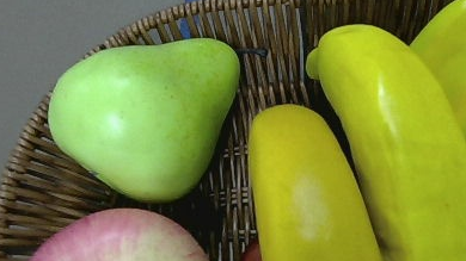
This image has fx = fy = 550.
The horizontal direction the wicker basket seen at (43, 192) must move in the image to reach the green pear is right.
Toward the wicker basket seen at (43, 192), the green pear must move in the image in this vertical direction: down.
